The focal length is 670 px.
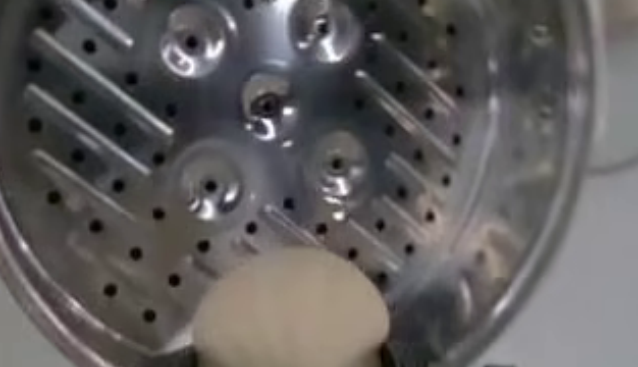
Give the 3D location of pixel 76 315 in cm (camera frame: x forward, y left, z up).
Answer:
(29.2, 10.9, -5.9)

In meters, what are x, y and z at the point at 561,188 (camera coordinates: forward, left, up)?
(0.347, -0.120, -0.003)

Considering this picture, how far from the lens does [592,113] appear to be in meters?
0.359

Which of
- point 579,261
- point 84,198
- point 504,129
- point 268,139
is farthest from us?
point 579,261

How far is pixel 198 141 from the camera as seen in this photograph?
344 mm

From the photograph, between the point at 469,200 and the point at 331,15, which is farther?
the point at 469,200

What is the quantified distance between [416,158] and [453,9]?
87 mm

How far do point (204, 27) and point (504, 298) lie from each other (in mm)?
200

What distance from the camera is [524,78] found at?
0.386 meters

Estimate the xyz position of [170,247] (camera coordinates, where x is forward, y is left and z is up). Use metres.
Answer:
(0.341, 0.077, -0.033)

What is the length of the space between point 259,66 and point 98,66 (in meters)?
0.083

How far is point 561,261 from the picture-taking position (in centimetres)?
61.9

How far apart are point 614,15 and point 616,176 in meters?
0.150

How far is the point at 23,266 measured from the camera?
25.1 centimetres

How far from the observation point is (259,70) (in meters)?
0.354

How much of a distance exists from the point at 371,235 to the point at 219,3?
0.153 metres

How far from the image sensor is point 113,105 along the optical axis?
324 mm

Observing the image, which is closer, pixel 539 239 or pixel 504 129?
pixel 539 239

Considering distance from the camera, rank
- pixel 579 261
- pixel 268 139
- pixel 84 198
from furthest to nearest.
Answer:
1. pixel 579 261
2. pixel 268 139
3. pixel 84 198

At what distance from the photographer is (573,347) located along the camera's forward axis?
0.634m

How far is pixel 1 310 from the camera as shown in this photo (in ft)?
1.493
